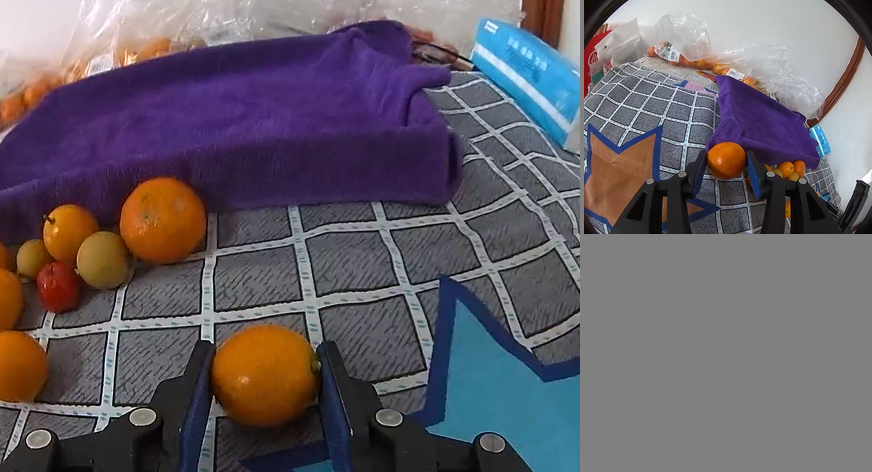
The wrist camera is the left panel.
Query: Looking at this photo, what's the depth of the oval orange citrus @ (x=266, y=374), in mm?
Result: Approximately 92 millimeters.
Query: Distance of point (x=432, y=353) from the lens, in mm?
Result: The camera is 120 millimeters from point (x=432, y=353).
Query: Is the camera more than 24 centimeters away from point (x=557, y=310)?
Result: Nope
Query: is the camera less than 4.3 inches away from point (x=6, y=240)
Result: Nope
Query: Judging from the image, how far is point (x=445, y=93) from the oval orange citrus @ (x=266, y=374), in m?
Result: Approximately 0.287 meters.
